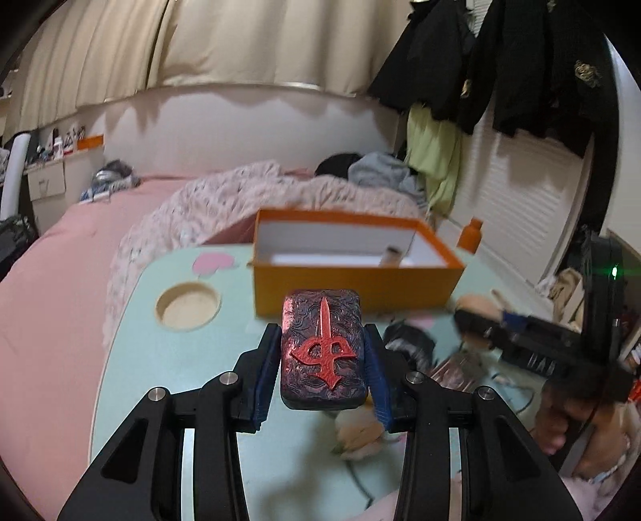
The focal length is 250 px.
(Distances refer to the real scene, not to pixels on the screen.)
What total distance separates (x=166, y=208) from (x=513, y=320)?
3.205 ft

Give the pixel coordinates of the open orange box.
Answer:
[353, 287]

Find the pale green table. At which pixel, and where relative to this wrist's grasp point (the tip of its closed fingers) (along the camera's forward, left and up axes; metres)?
[132, 373], offset (0.028, 0.167, -0.058)

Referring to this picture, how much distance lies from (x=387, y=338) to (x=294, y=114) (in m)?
1.35

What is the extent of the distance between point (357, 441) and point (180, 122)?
5.025ft

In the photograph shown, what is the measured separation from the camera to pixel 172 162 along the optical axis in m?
1.15

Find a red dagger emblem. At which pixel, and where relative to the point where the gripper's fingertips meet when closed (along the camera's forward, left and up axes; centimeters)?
[323,345], offset (-3.1, -0.2, 0.3)

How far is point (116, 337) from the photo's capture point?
7.18 inches

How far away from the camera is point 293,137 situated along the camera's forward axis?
4.111 feet

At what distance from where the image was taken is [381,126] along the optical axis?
1.30 metres

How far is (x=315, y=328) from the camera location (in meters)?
0.10

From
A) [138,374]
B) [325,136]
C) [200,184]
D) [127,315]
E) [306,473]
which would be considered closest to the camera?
[306,473]

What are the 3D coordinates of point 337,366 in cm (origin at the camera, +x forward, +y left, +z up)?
(9.3, -0.7, -3.9)

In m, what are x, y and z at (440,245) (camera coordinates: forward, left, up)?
(0.305, -0.165, 0.032)

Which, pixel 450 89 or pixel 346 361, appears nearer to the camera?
pixel 346 361

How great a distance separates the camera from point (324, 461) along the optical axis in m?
0.14

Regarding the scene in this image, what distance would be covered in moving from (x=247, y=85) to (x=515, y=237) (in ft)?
4.71

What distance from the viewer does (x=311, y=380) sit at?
9.0cm

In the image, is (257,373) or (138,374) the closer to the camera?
(257,373)

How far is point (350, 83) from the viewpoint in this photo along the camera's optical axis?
42.20 inches
